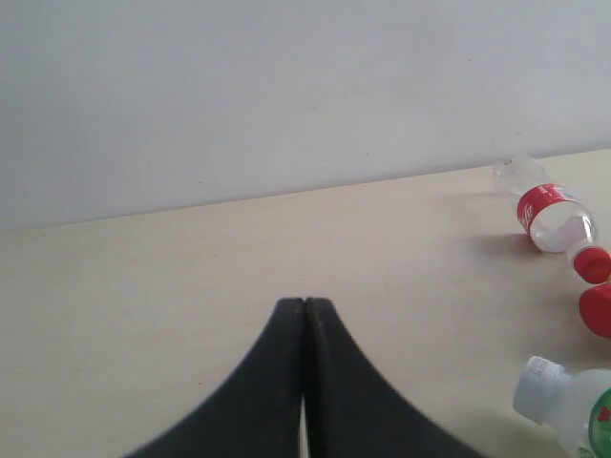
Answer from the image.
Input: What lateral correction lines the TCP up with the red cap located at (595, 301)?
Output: right by 23.0 cm
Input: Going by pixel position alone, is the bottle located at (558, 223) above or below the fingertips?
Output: above
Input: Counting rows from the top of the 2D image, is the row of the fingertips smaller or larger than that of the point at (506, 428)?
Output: smaller
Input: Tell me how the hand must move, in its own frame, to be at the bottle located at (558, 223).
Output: right by 25.5 cm, down by 11.0 cm, forward by 34.0 cm
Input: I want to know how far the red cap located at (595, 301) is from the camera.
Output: about 37.8 cm
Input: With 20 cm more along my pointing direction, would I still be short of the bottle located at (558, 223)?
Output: yep
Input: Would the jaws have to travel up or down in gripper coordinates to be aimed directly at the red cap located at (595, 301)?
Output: down
